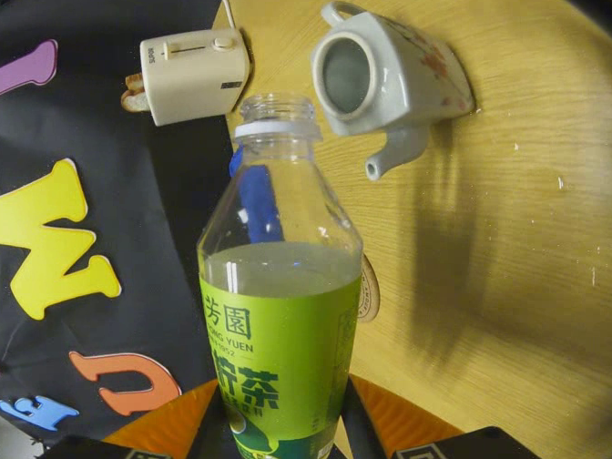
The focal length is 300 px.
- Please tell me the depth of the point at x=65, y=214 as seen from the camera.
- roughly 43.2 cm
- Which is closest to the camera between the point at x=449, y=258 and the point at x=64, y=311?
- the point at x=449, y=258
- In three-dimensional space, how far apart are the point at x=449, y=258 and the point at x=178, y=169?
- roughly 50.2 cm
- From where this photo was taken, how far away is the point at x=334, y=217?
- roughly 9.7 cm
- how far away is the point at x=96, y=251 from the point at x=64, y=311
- roughly 20.3 cm
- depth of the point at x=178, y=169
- roughly 51.7 cm
